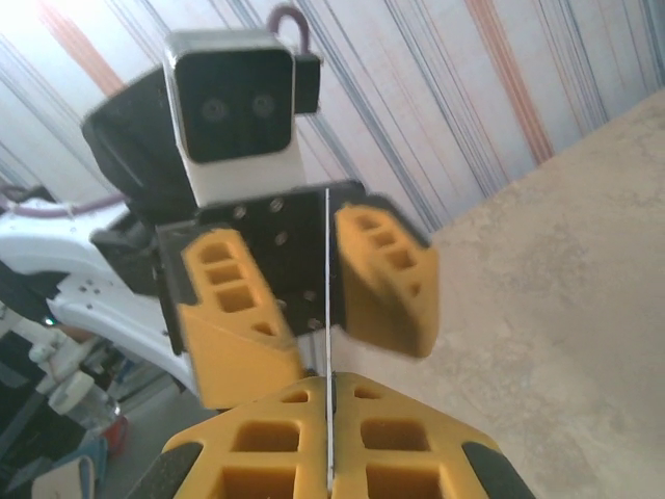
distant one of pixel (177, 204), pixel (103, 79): Pixel (103, 79).
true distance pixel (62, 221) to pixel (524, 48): 675 millimetres.
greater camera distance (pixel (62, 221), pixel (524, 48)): Pixel (524, 48).
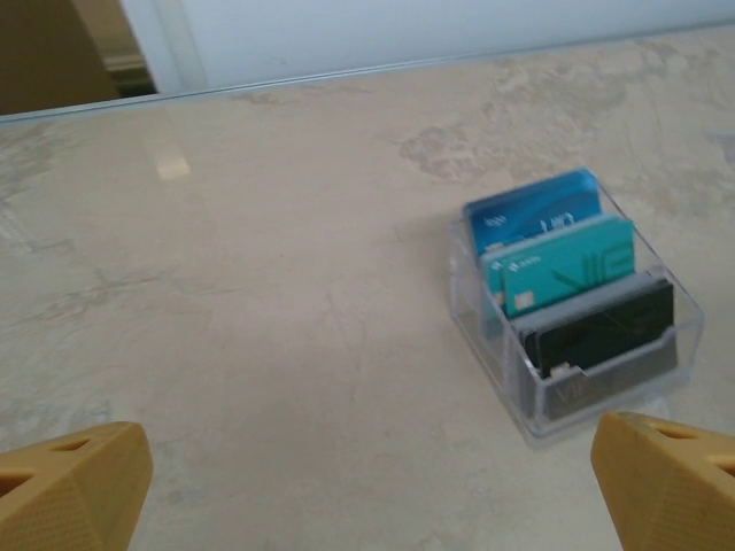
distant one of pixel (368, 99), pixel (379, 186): Pixel (368, 99).
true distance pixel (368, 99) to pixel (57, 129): 326 millimetres.
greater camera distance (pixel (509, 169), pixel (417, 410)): Pixel (509, 169).
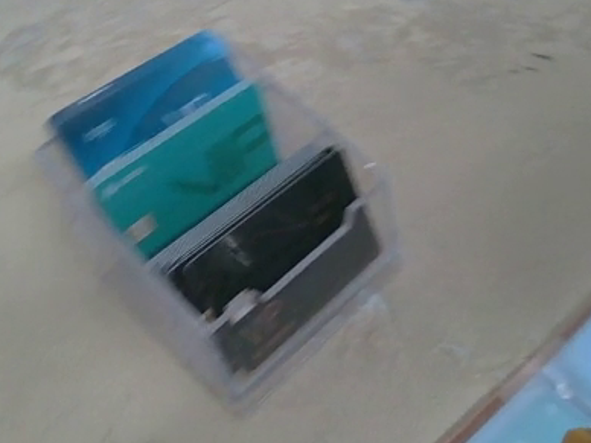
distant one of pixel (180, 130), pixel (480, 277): Pixel (480, 277).
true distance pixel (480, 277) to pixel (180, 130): 152 millimetres.
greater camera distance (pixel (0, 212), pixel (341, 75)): Pixel (341, 75).
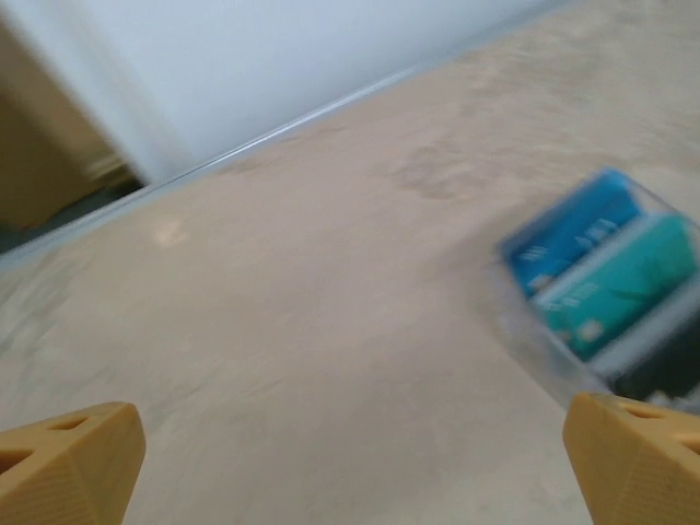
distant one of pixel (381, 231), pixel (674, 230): Pixel (381, 231).
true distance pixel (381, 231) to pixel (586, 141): 186 millimetres.
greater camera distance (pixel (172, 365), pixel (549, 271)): Pixel (172, 365).
